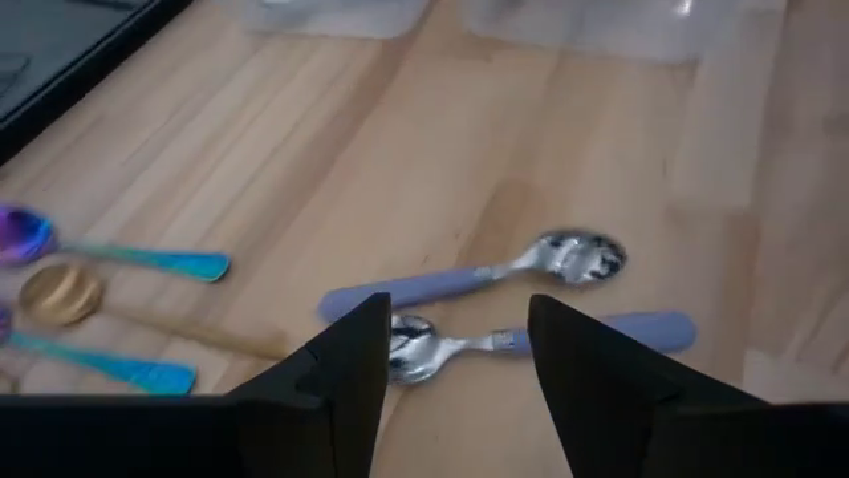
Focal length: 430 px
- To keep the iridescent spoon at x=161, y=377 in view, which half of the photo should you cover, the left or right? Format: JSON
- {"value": "right"}
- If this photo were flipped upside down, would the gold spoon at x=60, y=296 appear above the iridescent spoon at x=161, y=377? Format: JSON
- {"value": "no"}
